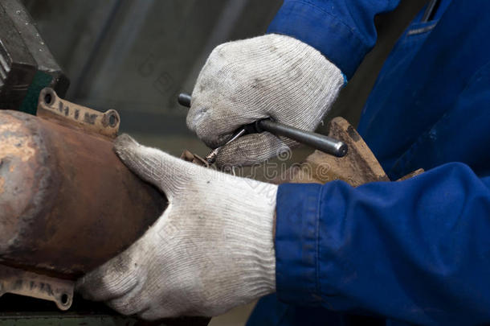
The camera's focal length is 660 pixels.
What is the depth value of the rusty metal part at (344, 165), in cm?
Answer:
The camera is 70.2 cm from the rusty metal part at (344, 165).
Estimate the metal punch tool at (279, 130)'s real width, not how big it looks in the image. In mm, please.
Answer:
Just about 11 mm.
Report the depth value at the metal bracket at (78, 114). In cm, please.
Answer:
Looks like 58.7 cm.
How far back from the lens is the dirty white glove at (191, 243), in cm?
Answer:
Around 54.3 cm.
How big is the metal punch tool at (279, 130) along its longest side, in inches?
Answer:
Probably 6.5 in.
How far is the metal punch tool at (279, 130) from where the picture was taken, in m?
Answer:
0.666 m.
